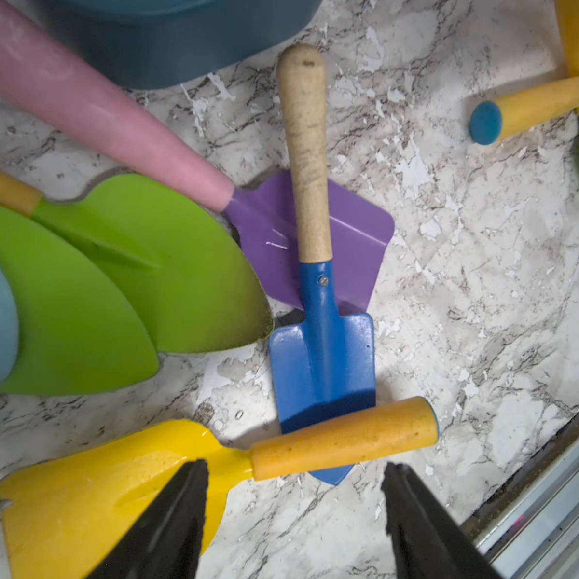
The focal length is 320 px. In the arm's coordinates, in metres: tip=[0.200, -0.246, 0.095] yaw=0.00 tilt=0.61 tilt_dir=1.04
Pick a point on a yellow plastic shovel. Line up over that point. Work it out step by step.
Yellow plastic shovel: at (87, 496)
Where the gripper would land: (241, 402)
Offset right in the picture ≈ -0.070 m
Offset up in the picture ≈ -0.030 m
Picture right, in the arm's axes = (cos(yaw), sin(yaw)) = (cos(0.00), sin(0.00)) = (1.000, 0.000)
Picture up, in the arm's axes = (-sin(yaw), cos(yaw)) = (0.000, 1.000)
Move = offset right × picture right + offset up × picture up = -0.070 × (1.000, 0.000) + (-0.030) × (0.000, 1.000) = (-0.070, -0.030) m
New position = tip + move = (0.200, -0.246) + (-0.070, -0.030) = (0.130, -0.276) m
Distance to move = √((-0.070)² + (-0.030)²) = 0.076 m
Already lined up (within 0.02 m)? 0.076 ≥ 0.02, so no
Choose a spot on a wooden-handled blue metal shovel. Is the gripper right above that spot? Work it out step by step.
Wooden-handled blue metal shovel: at (321, 361)
Where the gripper would land: (241, 402)
Offset right in the picture ≈ 0.041 m
Offset up in the picture ≈ 0.021 m
Picture right, in the arm's axes = (cos(yaw), sin(yaw)) = (cos(0.00), sin(0.00)) = (1.000, 0.000)
Picture up, in the arm's axes = (-sin(yaw), cos(yaw)) = (0.000, 1.000)
Move = offset right × picture right + offset up × picture up = 0.041 × (1.000, 0.000) + 0.021 × (0.000, 1.000) = (0.041, 0.021) m
New position = tip + move = (0.200, -0.246) + (0.041, 0.021) = (0.241, -0.225) m
Distance to move = √(0.041² + 0.021²) = 0.046 m
Lined up (within 0.02 m)? 0.046 ≥ 0.02, so no
